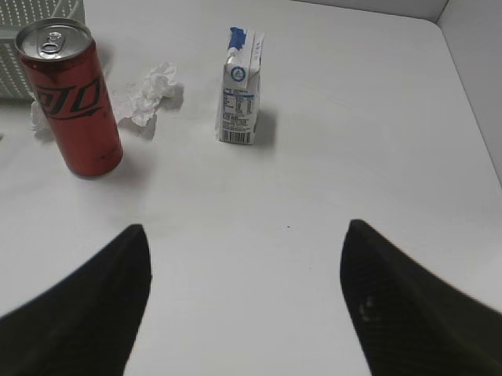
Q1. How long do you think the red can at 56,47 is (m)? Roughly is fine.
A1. 0.14 metres.

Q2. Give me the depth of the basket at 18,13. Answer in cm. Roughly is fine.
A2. 51 centimetres.

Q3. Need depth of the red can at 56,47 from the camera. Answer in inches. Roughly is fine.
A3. 11 inches.

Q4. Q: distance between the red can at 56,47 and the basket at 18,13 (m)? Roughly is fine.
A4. 0.31 metres.

